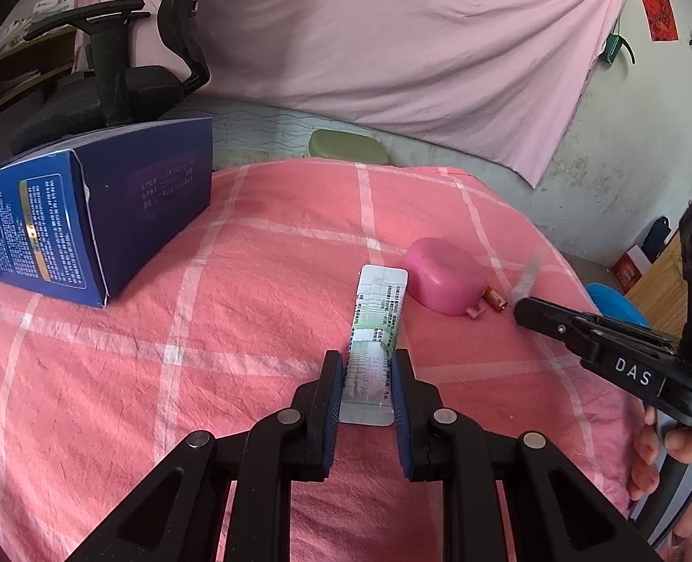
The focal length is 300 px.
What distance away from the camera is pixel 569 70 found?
24.37 inches

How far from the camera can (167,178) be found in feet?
0.456

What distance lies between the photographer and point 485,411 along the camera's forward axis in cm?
11.6

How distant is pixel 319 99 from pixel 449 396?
921 millimetres

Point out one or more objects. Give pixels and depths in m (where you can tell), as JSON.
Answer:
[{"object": "pink case", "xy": [442, 277], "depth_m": 0.156}, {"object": "blue box", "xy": [90, 218]}, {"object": "pink checked bench", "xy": [265, 296], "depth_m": 0.135}, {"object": "white-and-green tube", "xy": [376, 335], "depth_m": 0.121}]

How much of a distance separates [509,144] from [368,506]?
1.182m

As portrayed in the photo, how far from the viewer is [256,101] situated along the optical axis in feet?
2.578

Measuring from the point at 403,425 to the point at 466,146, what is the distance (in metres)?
1.089

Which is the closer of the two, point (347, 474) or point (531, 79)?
point (347, 474)

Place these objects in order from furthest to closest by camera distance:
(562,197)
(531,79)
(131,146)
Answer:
(562,197)
(531,79)
(131,146)

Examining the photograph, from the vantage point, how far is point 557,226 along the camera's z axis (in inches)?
48.75

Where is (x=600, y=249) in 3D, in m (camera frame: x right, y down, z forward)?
(1.587, -0.201, 1.354)

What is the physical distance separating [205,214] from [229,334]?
11.2 centimetres

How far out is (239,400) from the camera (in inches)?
3.92

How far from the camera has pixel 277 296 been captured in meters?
0.136

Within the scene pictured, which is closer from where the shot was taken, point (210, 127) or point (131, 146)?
point (131, 146)

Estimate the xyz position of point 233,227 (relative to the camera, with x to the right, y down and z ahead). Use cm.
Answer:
(-6.8, -3.2, 16.9)

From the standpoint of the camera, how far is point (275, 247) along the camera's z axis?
162mm
